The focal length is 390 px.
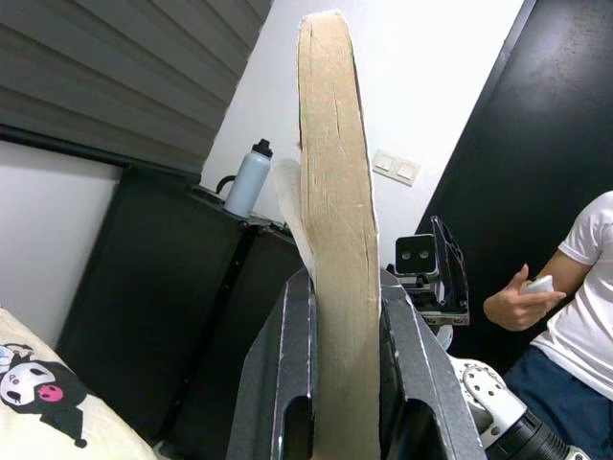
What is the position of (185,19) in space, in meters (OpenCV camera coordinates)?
(-0.339, -0.570, 1.063)

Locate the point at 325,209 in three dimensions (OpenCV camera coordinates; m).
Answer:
(0.004, -0.004, 0.089)

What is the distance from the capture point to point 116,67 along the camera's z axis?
0.951m

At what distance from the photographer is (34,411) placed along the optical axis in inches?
22.79

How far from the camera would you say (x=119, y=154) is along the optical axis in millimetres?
1082

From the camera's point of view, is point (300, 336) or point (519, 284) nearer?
point (300, 336)

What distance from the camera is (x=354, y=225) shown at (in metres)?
0.086

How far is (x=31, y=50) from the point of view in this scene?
797mm

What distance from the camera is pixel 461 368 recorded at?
0.353 metres

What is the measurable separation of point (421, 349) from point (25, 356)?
32.06 inches

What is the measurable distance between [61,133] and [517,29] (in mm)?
1288

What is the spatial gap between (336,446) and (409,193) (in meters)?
1.216

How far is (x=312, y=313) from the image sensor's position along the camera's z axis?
80mm

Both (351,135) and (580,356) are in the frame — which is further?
(580,356)

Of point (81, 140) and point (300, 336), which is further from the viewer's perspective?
point (81, 140)

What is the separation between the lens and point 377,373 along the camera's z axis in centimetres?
7.8

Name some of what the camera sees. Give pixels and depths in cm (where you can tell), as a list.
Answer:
- water bottle [246,180]
- page block [336,241]: 8.7 cm
- person [576,307]: 93.3 cm

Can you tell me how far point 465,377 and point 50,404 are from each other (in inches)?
24.23
